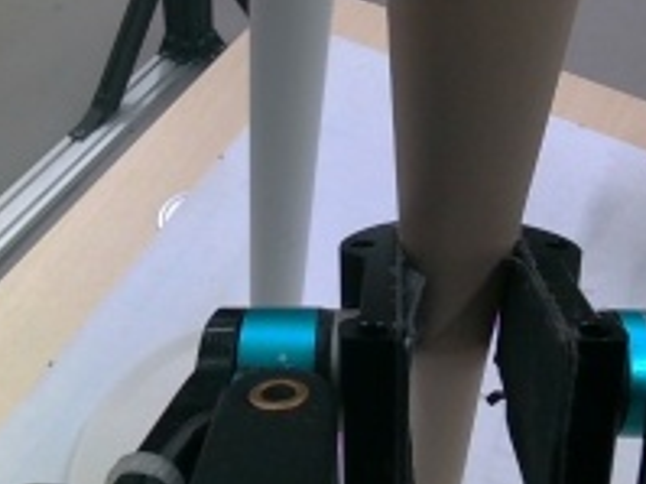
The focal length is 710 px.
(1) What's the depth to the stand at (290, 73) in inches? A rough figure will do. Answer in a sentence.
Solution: The depth is 7 inches.
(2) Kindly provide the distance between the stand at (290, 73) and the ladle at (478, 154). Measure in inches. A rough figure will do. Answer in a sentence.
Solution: I get 4 inches.
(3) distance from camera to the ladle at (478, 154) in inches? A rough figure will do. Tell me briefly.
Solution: Around 3 inches.
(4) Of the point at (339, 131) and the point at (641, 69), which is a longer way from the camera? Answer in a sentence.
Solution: I think the point at (641, 69).
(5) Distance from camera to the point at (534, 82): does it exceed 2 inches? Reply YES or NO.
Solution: YES
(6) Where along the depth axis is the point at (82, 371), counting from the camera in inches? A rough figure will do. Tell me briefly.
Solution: 17 inches.
